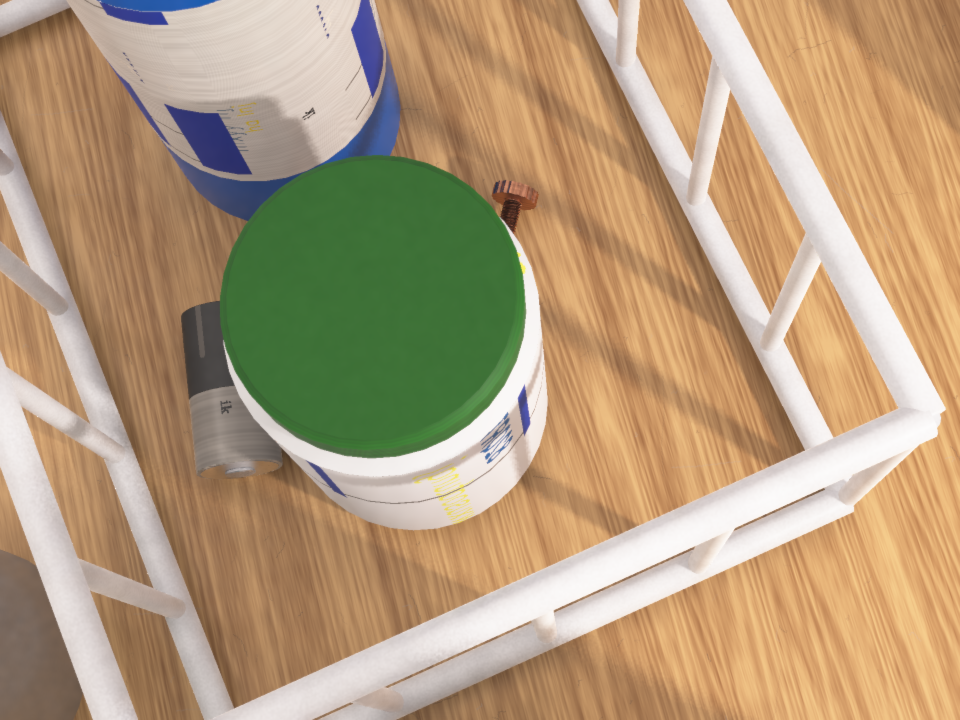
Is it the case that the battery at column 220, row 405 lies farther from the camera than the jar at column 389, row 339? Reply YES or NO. YES.
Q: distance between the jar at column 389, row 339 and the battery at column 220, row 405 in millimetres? About 112 mm, straight-line.
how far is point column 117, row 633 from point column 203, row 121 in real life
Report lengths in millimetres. approx 160 mm
